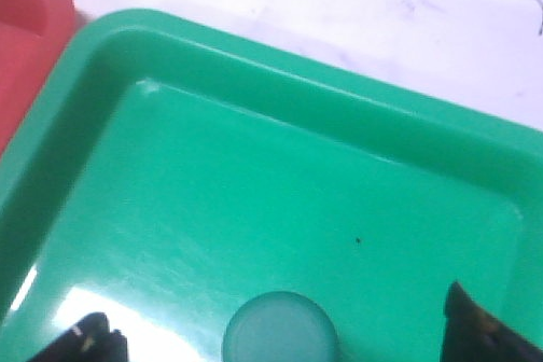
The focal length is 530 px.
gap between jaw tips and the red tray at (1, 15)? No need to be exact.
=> That's about 28cm.
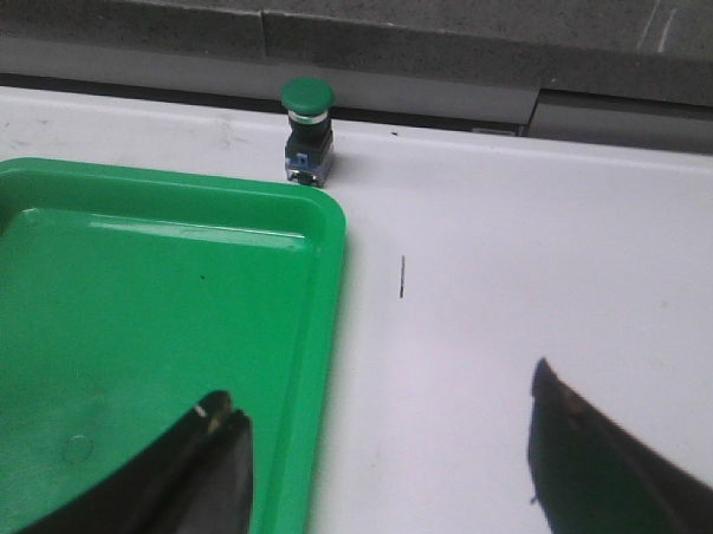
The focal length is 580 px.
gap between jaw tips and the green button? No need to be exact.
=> That's about 34cm.
